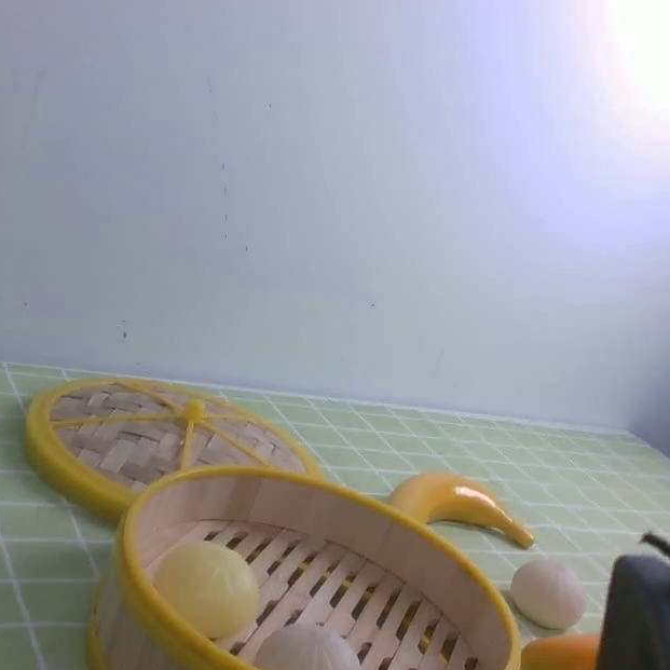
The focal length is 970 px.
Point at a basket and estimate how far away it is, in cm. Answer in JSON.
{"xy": [117, 597], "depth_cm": 46.9}
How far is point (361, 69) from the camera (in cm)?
82.3
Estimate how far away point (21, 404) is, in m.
0.733
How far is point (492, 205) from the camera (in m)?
0.952
